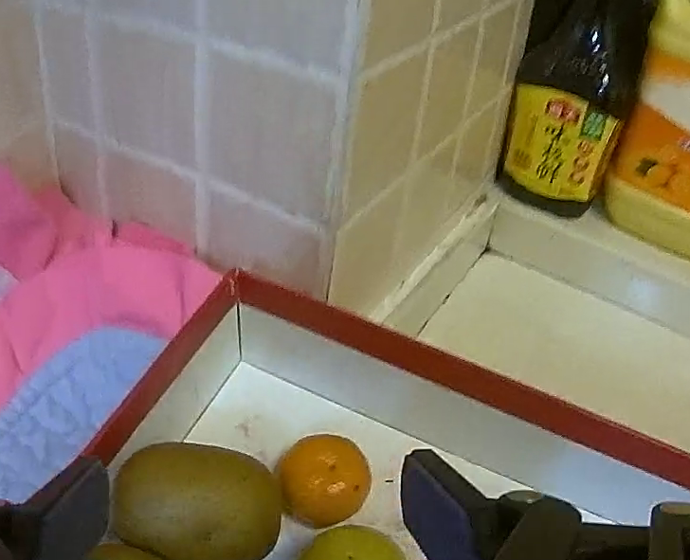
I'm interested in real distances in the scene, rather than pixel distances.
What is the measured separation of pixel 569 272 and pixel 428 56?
0.263 m

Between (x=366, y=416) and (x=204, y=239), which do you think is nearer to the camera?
(x=366, y=416)

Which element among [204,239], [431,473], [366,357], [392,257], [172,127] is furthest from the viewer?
[392,257]

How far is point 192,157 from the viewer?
34.3 centimetres

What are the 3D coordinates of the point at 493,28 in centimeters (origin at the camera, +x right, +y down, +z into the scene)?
(9.4, -15.4, 41.2)

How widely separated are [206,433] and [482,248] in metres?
0.303

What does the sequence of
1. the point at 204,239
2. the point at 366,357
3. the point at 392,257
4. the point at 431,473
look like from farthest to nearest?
the point at 392,257 > the point at 204,239 > the point at 366,357 > the point at 431,473

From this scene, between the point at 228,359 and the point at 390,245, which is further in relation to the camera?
the point at 390,245

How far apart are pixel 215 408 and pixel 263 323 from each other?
49 millimetres

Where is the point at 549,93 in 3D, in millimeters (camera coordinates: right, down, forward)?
(148, -132, 480)

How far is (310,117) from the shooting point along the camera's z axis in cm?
29.6

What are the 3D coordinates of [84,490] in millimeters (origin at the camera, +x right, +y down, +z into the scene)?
(-47, 39, 120)

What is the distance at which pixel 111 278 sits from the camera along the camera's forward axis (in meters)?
0.354

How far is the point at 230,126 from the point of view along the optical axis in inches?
12.60

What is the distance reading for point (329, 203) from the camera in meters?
0.315

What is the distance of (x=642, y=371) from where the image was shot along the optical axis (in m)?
0.474

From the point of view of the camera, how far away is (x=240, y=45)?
293 mm

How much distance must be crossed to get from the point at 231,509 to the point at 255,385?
0.099 meters

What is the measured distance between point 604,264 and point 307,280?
279mm

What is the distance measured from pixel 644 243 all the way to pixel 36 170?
0.443m

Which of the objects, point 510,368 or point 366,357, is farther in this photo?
point 510,368

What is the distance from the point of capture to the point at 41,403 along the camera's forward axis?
33.5cm

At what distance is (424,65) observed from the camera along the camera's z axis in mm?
333
